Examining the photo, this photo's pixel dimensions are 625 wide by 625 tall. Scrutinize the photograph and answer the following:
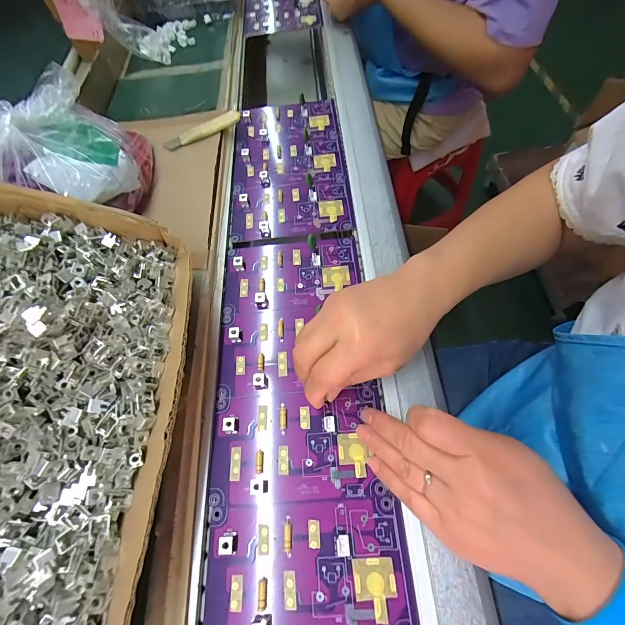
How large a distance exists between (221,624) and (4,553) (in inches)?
5.71

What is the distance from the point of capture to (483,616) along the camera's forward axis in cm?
20.3

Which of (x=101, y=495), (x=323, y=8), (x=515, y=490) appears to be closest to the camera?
(x=515, y=490)

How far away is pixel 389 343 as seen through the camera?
0.230 meters

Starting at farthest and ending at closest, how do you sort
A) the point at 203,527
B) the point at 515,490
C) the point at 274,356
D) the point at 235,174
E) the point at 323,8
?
the point at 323,8
the point at 235,174
the point at 274,356
the point at 203,527
the point at 515,490

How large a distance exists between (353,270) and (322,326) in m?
0.121

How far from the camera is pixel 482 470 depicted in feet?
0.640

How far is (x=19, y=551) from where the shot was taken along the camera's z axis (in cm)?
20.4

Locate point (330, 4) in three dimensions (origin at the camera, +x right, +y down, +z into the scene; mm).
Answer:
(33, -558, 586)

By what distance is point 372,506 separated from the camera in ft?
0.795

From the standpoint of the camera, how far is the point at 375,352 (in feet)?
0.744

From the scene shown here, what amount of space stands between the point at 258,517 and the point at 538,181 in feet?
1.261

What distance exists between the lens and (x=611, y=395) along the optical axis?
0.734 feet

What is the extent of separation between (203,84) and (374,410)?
21.96 inches

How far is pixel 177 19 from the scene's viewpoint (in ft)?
2.084

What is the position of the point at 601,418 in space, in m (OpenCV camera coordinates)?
(0.202, 0.074, 0.227)

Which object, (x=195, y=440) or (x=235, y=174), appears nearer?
(x=195, y=440)

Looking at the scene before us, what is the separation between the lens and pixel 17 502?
214 mm

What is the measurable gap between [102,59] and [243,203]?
0.384m

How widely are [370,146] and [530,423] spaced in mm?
370

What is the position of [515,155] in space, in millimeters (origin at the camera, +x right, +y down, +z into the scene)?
(751, -583, 1198)

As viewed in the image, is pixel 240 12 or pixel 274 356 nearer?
pixel 274 356

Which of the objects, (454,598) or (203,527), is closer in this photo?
(454,598)
